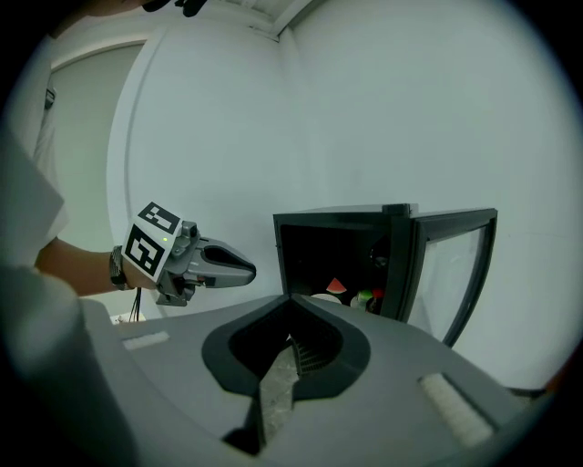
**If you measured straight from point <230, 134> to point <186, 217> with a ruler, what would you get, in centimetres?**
About 45.9 cm.

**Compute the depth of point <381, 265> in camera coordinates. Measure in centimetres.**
Its depth is about 25.4 cm.

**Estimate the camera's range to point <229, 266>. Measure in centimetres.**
About 19.9 cm.

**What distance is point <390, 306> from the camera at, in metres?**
Its depth is about 0.170 m.

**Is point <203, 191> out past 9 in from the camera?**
yes

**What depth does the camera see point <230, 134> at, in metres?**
0.581 m.

